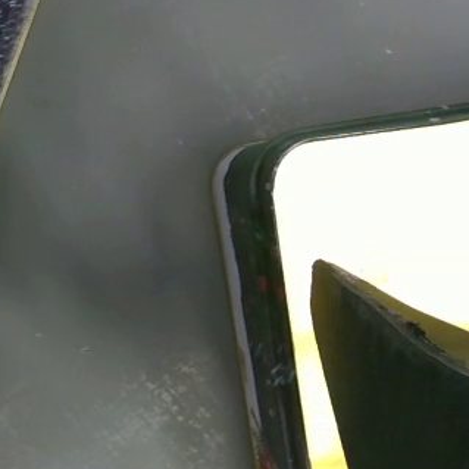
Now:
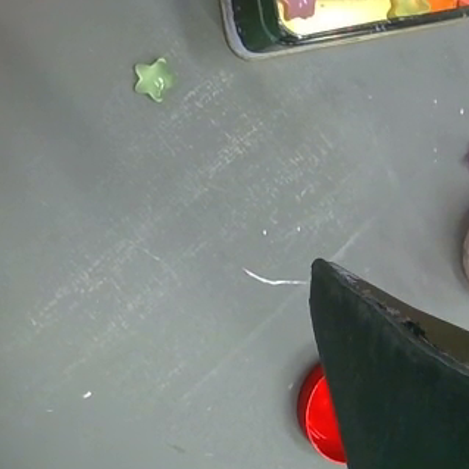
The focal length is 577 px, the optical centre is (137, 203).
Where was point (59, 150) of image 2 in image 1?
out of view
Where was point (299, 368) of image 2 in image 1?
out of view
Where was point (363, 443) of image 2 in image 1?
on the gripper
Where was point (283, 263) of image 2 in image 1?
out of view
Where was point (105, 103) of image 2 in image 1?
out of view
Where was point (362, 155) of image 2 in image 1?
out of view
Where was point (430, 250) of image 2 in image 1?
out of view
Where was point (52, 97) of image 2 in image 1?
out of view
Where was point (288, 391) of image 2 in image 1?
out of view
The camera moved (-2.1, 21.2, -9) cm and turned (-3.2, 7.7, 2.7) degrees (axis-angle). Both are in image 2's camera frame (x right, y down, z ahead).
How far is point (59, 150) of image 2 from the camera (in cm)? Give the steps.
Same point in image 1: out of view, so can't triangulate
Depth ≈ 28.9 cm
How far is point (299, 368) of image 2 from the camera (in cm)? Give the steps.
Same point in image 1: out of view, so can't triangulate
Depth ≈ 33.5 cm
